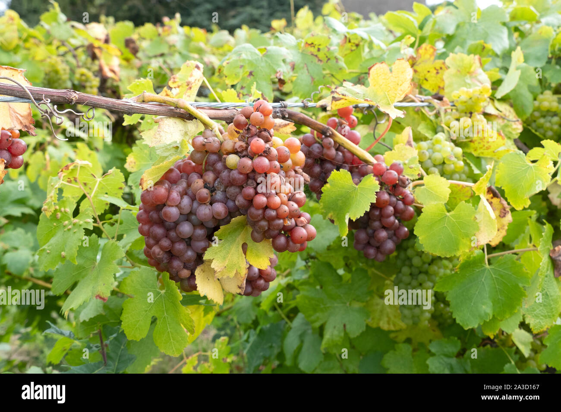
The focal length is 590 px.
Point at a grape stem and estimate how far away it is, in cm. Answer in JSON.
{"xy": [324, 132], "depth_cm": 64.6}
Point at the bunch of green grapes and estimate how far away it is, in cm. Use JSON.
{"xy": [422, 279], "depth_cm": 72.5}
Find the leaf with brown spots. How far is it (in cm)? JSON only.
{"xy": [499, 214], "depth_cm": 68.8}
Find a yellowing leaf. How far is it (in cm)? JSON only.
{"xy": [377, 89], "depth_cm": 65.6}
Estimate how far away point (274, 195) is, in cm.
53.7
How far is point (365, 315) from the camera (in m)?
0.792
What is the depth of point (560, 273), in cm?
69.2
